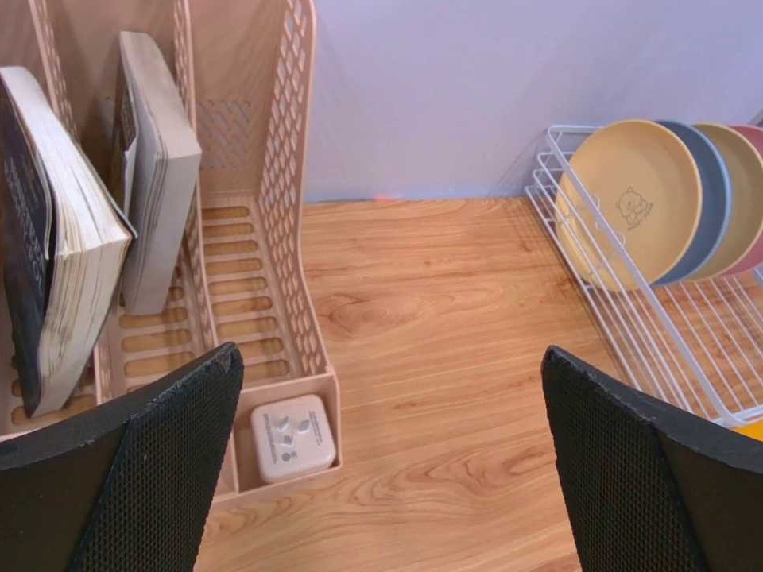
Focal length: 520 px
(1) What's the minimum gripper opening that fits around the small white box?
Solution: About 0.058 meters
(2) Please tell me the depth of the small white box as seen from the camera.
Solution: About 0.395 meters
